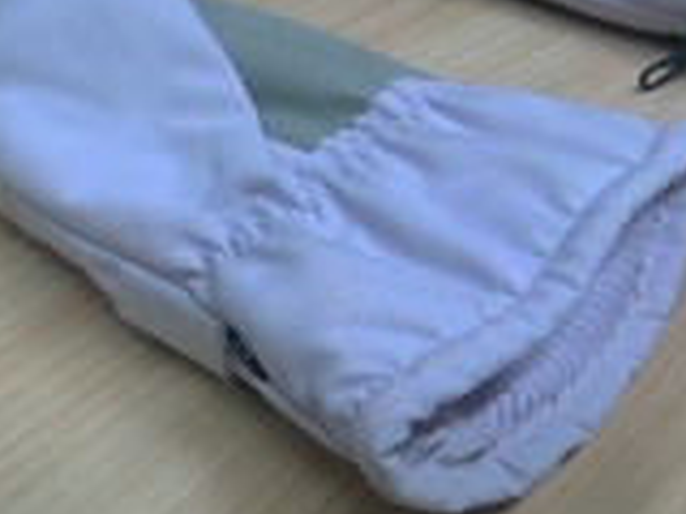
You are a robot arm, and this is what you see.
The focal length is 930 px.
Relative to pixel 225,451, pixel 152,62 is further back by 3.0 cm.
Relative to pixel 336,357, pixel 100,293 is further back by 5.1 cm.
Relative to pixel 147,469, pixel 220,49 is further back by 4.1 cm.
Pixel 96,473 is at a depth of 15.8 cm.
